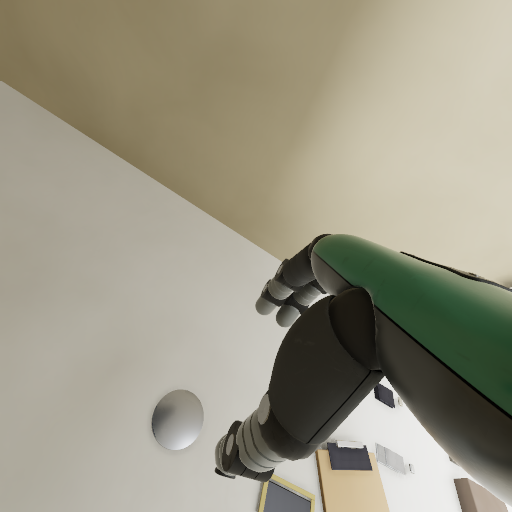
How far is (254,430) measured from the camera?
11.9cm

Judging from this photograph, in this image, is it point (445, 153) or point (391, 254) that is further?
point (445, 153)

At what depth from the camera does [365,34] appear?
594 mm

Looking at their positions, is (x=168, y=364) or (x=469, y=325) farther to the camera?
(x=168, y=364)

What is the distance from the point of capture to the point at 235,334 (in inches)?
18.47

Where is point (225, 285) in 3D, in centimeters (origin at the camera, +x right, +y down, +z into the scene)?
(-6.4, 6.2, 53.0)

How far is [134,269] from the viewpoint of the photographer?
1.476ft

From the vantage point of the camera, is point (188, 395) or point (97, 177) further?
point (97, 177)

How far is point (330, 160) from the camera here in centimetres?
77.8

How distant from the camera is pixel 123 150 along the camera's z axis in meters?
0.947

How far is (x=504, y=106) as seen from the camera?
23.82 inches

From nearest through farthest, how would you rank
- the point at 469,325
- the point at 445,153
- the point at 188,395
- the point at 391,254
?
the point at 469,325 → the point at 391,254 → the point at 188,395 → the point at 445,153

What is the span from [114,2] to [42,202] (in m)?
0.642

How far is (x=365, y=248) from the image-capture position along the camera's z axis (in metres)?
0.112

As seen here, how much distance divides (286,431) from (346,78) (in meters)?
0.795

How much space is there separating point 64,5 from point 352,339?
1.135 meters

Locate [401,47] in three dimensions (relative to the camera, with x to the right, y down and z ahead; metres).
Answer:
(0.342, -0.489, 0.591)

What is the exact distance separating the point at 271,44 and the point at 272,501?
0.928 m

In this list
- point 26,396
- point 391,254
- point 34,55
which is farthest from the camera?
point 34,55

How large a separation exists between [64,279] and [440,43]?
898 millimetres

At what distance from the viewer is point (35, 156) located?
495mm

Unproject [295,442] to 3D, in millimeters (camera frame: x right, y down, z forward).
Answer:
(16, 75, 102)

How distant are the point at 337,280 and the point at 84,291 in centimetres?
40.7
